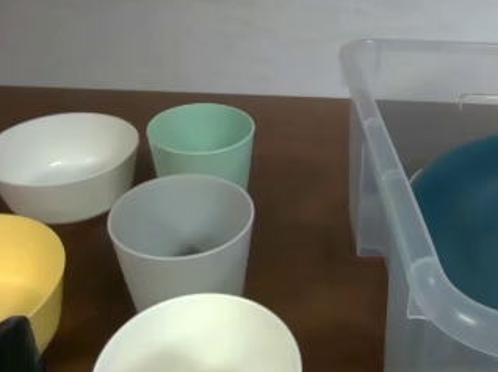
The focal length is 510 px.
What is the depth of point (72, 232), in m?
0.389
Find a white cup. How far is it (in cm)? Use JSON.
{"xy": [180, 218], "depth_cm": 31.2}
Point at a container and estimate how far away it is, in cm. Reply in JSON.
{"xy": [440, 93], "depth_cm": 39.4}
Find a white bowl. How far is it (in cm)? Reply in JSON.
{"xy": [58, 160], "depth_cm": 45.1}
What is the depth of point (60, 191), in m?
0.368
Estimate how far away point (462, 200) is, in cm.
35.8
